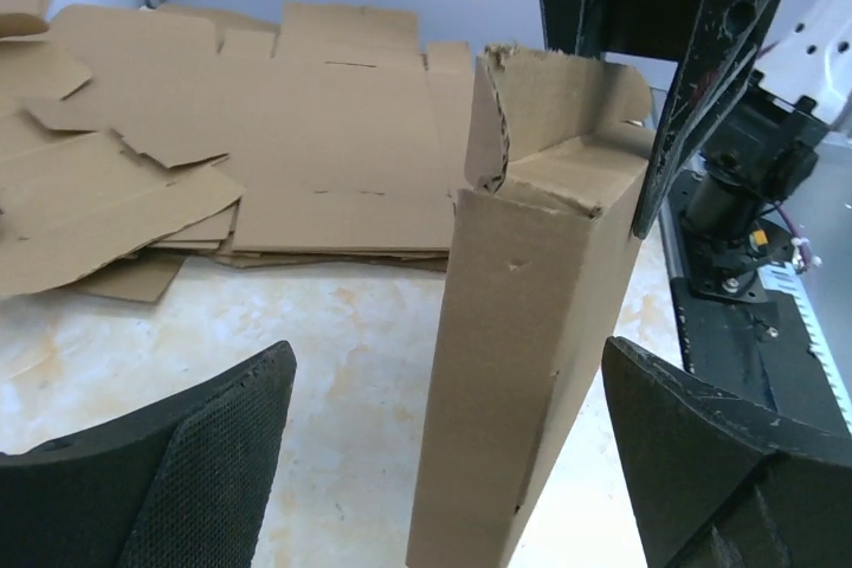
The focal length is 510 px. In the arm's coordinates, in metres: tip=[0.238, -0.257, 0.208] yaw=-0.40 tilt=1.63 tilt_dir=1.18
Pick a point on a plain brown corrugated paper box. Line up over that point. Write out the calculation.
Plain brown corrugated paper box: pixel (544, 245)
Going straight down, the gripper lands at: (450, 350)
Offset right in the image ≈ 0.017 m
Offset up in the image ≈ -0.005 m, after correcting for the viewing angle (in raw pixels, the point is above the landing spot)
Image right, in the arm's axes = (cos(yaw), sin(yaw)) = (cos(-0.40), sin(-0.40)) = (0.921, -0.389)
Image up, in the arm's axes = (-sin(yaw), cos(yaw)) = (0.389, 0.921)
Move = offset right * image right + offset up * image up = 0.017 * (0.921, -0.389) + (-0.005) * (0.389, 0.921) = (0.014, -0.011) m
New position = tip + move = (0.238, -0.257) + (0.014, -0.011) = (0.252, -0.268) m
Length of the move = sqrt(0.014^2 + (-0.011)^2) = 0.018 m
Lined up before moving (within 0.02 m)? 0.018 < 0.02, so yes
